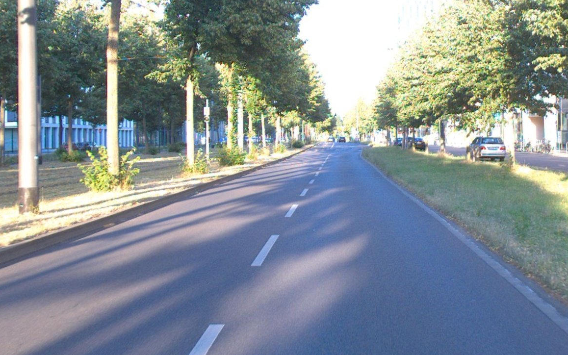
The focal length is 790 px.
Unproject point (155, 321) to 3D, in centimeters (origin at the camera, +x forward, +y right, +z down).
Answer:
(674, -105, 113)

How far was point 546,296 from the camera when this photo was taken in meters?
7.58

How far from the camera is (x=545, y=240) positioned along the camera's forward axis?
405 inches

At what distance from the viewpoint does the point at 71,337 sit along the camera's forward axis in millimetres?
6334

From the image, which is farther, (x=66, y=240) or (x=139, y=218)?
(x=139, y=218)

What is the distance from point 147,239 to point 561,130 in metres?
62.1

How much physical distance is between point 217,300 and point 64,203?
10452 mm

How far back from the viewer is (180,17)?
27.0 metres

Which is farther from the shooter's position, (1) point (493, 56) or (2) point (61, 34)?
(2) point (61, 34)

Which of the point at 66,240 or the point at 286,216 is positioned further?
the point at 286,216

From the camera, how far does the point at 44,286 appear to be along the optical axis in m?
8.41

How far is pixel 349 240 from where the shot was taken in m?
11.6

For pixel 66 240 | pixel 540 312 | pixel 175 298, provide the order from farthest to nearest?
1. pixel 66 240
2. pixel 175 298
3. pixel 540 312

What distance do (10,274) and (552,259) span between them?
6.04m

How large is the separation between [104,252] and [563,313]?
6023 millimetres

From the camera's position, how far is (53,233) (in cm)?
1147

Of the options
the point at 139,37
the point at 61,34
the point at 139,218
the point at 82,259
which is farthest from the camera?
the point at 139,37

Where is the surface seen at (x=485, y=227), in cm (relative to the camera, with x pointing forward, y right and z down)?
(1196, 309, 73)

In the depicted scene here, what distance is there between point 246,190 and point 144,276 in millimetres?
14362

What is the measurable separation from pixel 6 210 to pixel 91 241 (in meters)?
4.81

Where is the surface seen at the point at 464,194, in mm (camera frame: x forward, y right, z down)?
(18231, 4202, 387)

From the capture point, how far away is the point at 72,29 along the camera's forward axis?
4854 cm

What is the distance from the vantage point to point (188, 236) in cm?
1250
